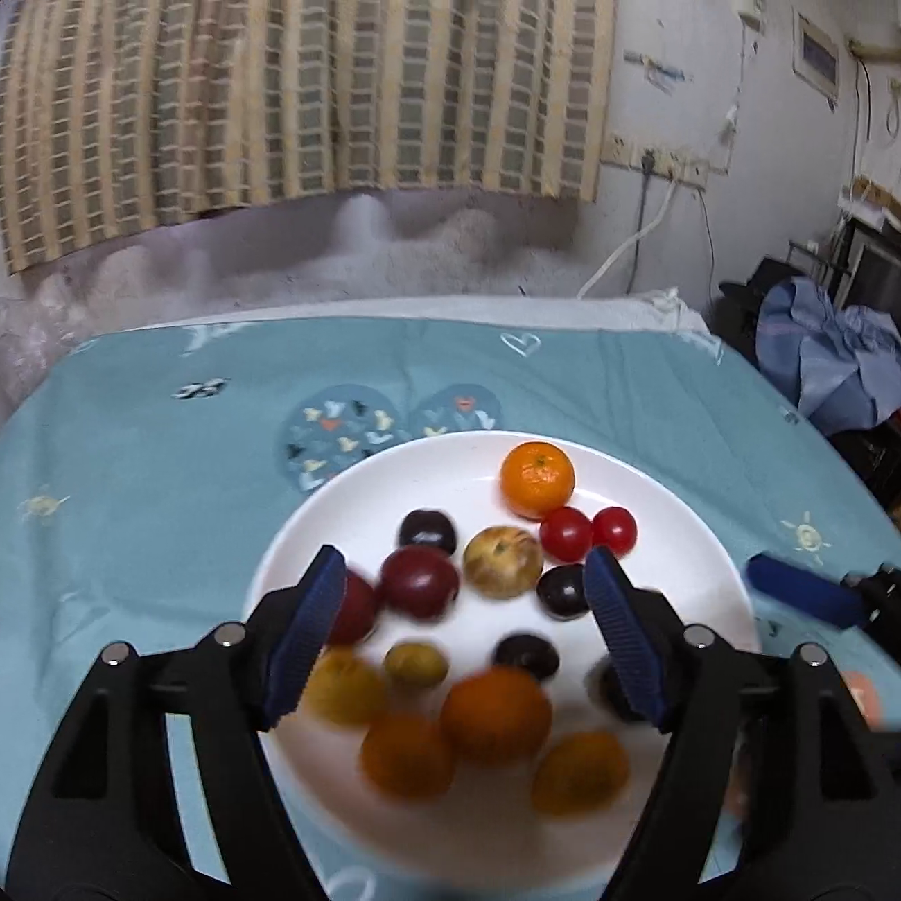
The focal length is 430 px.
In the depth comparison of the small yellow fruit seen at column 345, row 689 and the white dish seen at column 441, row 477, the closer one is the small yellow fruit.
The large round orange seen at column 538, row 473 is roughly 0.044 metres across.
